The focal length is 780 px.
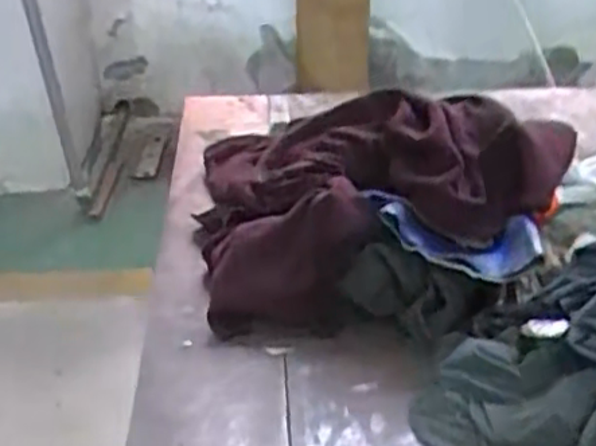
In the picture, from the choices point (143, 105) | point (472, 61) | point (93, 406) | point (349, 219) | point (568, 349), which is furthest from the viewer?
point (472, 61)

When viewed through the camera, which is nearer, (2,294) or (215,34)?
(2,294)

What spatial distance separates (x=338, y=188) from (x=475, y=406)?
0.203 meters

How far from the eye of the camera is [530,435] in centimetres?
47.6

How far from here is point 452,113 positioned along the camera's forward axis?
27.86 inches

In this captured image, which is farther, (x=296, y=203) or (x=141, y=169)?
(x=141, y=169)

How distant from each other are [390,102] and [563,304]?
228 millimetres

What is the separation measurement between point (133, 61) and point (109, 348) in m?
0.989

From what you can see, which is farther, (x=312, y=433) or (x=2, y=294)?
(x=2, y=294)

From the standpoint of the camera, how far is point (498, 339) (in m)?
0.538

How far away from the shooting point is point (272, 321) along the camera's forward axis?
1.930 ft

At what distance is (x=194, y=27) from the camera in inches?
97.33

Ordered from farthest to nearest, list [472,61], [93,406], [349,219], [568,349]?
[472,61] → [93,406] → [349,219] → [568,349]

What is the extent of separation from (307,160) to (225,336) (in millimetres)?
162

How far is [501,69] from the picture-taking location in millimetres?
2477

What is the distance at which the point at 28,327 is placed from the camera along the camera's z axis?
1.521 meters

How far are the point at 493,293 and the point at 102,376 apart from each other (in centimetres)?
106.1

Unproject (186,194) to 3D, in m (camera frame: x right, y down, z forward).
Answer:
(-0.115, -0.030, 0.804)

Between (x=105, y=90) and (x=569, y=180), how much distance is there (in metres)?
1.976

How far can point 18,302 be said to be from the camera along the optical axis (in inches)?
61.55

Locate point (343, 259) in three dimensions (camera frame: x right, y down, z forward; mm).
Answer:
(33, 27, 572)

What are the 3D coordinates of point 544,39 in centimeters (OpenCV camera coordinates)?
(74.1, -55.2, 234.6)

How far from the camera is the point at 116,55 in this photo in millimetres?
2180
